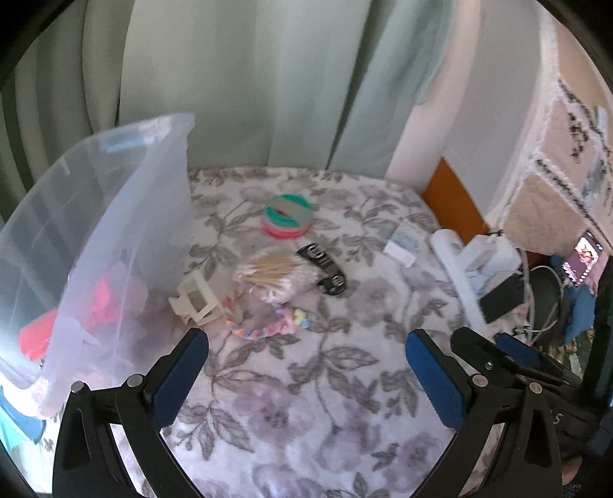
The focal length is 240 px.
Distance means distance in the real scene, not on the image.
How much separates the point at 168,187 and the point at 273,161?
23.8 cm

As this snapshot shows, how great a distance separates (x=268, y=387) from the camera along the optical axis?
198 mm

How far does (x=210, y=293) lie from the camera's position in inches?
8.80

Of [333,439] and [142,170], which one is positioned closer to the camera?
[142,170]

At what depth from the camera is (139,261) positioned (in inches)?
5.76

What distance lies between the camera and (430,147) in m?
0.385

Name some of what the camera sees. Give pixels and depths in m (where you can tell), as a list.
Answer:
- floral bedspread [306, 383]: 0.205 m
- lit phone [584, 261]
- clear bin [126, 230]

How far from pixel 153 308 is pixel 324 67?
0.356 m

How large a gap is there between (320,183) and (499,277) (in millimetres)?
328

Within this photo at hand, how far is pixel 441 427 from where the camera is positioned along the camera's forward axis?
0.177m

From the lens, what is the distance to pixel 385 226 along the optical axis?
358mm

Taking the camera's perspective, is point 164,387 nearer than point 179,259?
Yes

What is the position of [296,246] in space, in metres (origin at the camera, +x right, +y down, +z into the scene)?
(-0.011, -0.021, 0.308)

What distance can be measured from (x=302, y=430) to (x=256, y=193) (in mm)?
336

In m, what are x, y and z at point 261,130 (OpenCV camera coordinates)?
(-0.071, -0.214, 0.336)

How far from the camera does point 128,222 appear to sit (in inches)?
4.11

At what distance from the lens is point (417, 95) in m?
0.250

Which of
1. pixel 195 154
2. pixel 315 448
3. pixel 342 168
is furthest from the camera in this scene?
pixel 342 168
